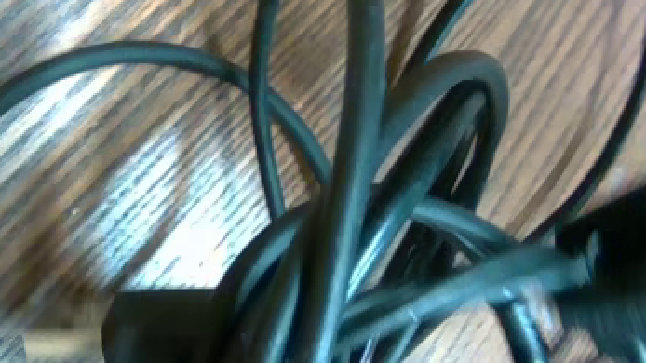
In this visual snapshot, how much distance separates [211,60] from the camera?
120 mm

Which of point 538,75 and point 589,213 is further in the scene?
point 538,75

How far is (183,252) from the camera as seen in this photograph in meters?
0.126

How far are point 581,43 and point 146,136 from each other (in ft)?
0.499

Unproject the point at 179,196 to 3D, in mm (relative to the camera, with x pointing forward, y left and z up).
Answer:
(123, 30, -3)

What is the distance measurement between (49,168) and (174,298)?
3.5cm

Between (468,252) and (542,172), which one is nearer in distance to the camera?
(468,252)

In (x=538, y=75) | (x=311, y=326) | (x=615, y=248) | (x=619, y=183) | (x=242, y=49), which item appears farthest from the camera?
(x=619, y=183)

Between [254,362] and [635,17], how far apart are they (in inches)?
8.21

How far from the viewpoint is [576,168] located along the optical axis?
0.729 feet

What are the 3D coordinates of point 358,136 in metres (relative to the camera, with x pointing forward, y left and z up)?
(0.076, -0.004, 0.005)

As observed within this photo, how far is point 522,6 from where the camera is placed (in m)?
0.183

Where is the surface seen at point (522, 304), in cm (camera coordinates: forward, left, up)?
(10.9, -3.3, -2.1)

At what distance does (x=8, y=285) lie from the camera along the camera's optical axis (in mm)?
103

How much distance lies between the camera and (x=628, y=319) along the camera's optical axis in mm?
100

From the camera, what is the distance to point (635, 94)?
0.235 metres

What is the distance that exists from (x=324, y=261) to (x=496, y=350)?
0.164 meters

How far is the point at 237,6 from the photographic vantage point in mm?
123

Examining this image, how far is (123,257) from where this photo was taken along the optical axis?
0.385 feet

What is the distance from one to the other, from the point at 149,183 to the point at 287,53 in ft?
0.137

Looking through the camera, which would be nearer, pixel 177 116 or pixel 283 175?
pixel 177 116

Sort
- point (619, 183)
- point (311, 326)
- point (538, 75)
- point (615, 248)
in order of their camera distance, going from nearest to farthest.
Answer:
point (311, 326) → point (615, 248) → point (538, 75) → point (619, 183)

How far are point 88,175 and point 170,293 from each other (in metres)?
0.029
